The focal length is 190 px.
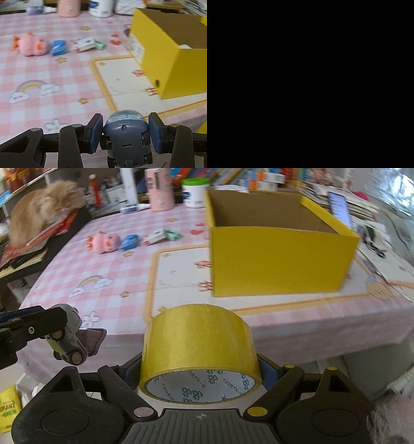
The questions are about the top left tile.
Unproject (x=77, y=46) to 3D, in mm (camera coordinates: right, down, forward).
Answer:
(-67, -95, 473)

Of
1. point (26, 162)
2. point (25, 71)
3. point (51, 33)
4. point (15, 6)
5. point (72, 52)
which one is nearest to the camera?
point (26, 162)

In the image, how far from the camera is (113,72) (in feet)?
1.409

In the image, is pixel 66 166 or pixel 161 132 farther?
pixel 161 132

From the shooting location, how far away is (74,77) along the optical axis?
0.402 metres

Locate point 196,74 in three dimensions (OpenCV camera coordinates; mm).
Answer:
(186, -18, 349)

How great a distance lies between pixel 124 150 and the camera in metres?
0.117

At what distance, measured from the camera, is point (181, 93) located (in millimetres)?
378

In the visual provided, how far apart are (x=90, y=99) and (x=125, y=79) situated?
0.100m

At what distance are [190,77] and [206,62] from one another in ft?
0.147

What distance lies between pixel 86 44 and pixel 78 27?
0.164m

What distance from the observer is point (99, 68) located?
0.436m

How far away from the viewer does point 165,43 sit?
0.338 m

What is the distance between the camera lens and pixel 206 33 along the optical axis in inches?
19.89

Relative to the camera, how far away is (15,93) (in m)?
0.344

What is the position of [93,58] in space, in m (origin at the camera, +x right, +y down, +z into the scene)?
(-0.026, -0.062, 0.464)

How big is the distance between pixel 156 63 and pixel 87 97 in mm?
155

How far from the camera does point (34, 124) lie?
29.6 centimetres

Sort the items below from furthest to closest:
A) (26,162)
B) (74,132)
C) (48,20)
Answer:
(48,20), (74,132), (26,162)

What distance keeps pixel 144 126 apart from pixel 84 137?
3.9 centimetres

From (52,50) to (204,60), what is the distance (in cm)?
34.1

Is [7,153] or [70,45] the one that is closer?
[7,153]
